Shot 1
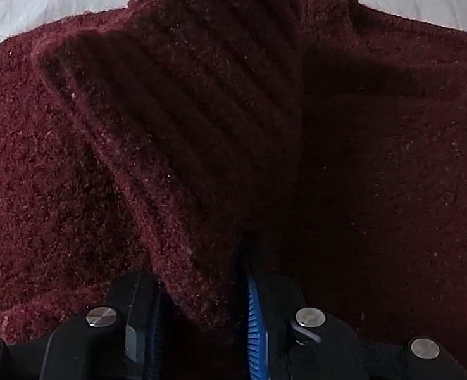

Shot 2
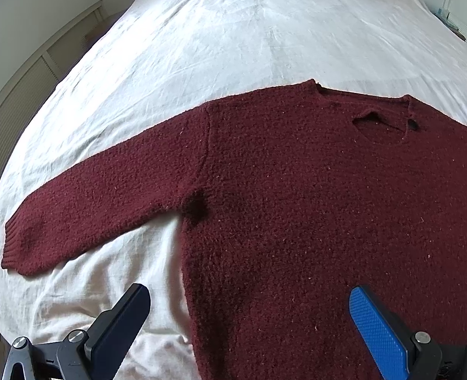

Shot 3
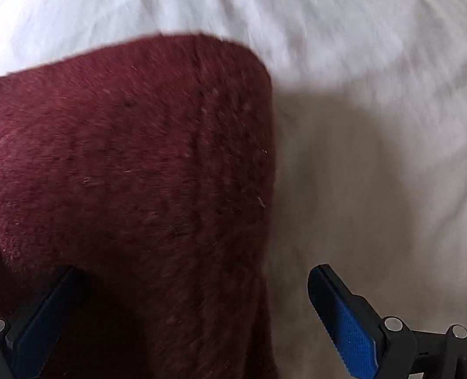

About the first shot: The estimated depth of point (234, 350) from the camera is 10.1 centimeters.
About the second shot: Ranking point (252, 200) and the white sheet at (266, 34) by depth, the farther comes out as the white sheet at (266, 34).
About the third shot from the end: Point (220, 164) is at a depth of 9.9 centimeters.
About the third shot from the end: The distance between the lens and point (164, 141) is 8.7 centimeters.
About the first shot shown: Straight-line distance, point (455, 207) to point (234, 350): 12.0 centimeters.
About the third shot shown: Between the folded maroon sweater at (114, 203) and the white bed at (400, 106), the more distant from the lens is the white bed.
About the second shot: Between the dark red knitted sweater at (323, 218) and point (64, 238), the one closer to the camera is the dark red knitted sweater at (323, 218).
